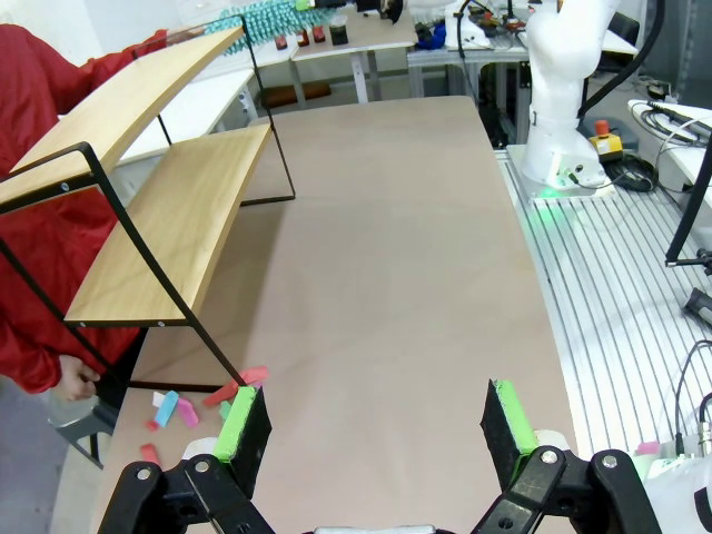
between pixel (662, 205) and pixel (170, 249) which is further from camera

pixel (662, 205)

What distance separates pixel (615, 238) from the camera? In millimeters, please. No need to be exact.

750 millimeters

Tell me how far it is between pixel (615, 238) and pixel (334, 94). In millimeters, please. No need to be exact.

2799 millimeters

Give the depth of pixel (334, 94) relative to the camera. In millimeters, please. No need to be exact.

3056 millimeters

